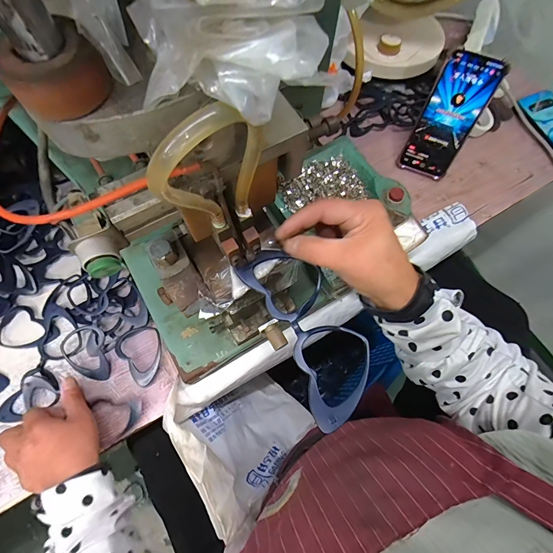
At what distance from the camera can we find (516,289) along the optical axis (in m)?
1.174

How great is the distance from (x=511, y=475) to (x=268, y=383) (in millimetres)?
528

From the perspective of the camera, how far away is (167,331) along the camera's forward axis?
15.42 inches

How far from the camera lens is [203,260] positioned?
0.280m

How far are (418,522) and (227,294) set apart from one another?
0.685ft

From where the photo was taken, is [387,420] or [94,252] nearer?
[94,252]

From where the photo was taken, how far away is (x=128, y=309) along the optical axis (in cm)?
43.9

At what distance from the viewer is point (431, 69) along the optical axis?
577 mm

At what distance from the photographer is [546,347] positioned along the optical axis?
114.5cm

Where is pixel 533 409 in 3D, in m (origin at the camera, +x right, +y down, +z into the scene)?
(0.211, 0.109, 0.262)

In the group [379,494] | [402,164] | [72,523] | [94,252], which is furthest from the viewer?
[402,164]

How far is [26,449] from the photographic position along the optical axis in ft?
1.096

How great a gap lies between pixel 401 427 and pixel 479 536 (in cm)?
10.9

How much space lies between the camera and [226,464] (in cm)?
42.0

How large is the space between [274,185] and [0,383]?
0.446 meters

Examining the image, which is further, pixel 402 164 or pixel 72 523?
pixel 402 164

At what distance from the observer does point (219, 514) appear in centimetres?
33.1

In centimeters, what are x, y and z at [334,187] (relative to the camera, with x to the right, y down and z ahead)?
(8.1, -12.4, 44.4)

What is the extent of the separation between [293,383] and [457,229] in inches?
28.58

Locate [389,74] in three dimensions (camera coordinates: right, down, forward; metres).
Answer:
(0.199, -0.356, 0.561)

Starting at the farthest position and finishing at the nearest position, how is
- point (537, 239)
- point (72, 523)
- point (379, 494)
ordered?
point (537, 239)
point (72, 523)
point (379, 494)

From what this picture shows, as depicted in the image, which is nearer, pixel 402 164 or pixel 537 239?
pixel 402 164

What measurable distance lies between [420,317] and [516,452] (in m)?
0.114
